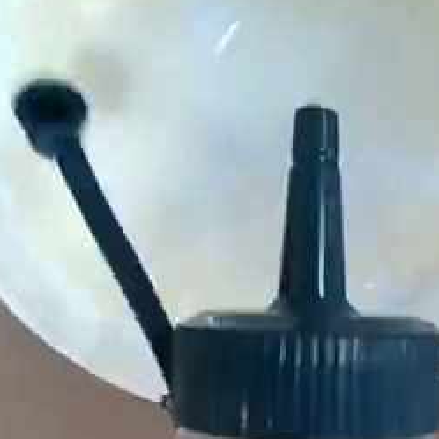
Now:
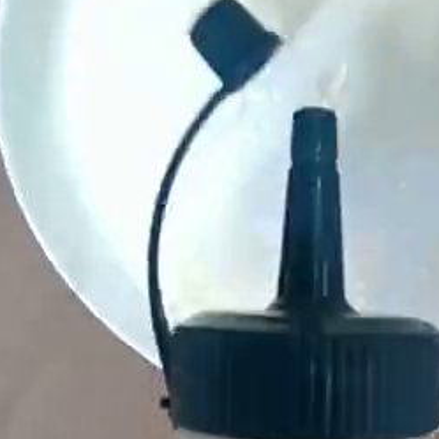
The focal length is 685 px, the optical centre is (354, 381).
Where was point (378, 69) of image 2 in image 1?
[315, 35]
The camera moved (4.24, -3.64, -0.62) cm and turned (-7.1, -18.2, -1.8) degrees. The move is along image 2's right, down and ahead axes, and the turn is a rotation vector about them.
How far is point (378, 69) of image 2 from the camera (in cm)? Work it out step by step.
Match in image 1: (315, 35)
Lens distortion: small
With the camera's turn undone = (315, 35) rotated by (7.1, 18.2, 1.8) degrees = (557, -93)
Parallax in x = 557 − 378 = 179 px
Pixels from centre = 557 − 354 = 203 px
Depth = (focal length × move right − pixels from centre × move ahead) / parallax = (685 × 4.24 − 203 × (-0.62)) / 179 = (2904.4 − (-125.86)) / 179 = 3030.26 / 179 = 16.9 cm
